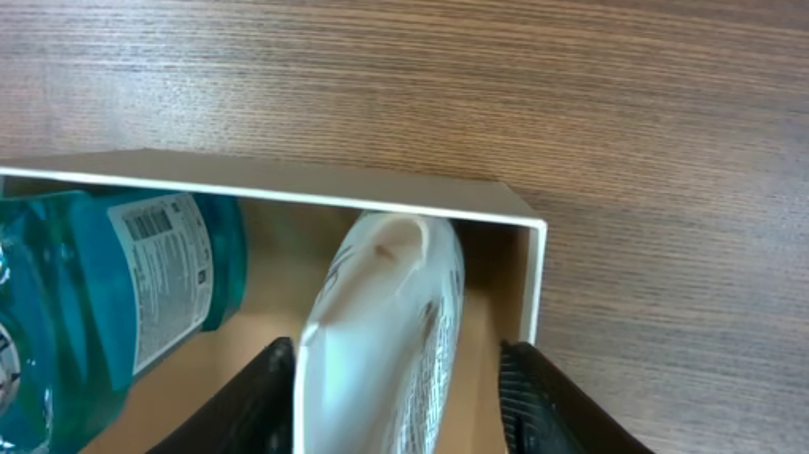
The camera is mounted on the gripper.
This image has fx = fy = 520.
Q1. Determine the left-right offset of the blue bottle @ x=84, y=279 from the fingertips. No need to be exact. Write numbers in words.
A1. nine centimetres to the left

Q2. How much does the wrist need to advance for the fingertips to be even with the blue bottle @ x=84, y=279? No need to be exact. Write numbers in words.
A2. five centimetres

